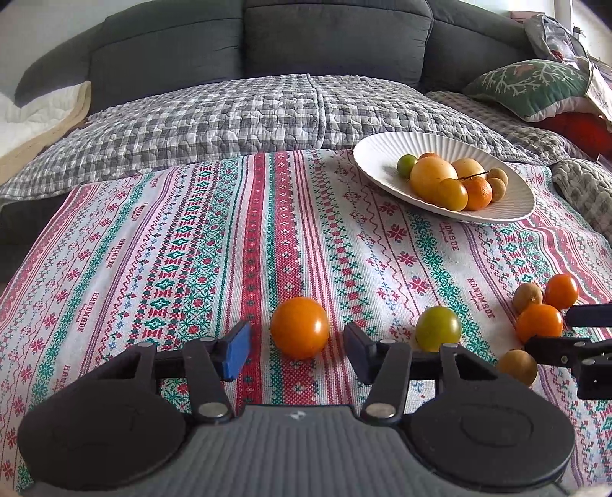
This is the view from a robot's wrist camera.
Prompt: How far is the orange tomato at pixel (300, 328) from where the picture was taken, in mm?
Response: 143

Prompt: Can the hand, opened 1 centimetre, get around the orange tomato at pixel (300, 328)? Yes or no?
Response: No.

